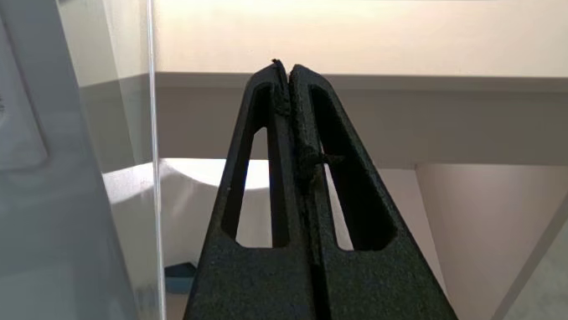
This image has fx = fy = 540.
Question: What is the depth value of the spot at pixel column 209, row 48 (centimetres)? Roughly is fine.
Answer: 41 centimetres

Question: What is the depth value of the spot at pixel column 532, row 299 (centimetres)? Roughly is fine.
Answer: 132 centimetres

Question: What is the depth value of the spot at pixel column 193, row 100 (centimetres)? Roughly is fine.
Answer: 41 centimetres

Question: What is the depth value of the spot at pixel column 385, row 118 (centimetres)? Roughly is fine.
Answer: 43 centimetres

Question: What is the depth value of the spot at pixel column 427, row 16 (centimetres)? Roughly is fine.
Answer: 46 centimetres

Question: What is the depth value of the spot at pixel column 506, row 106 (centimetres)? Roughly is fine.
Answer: 43 centimetres

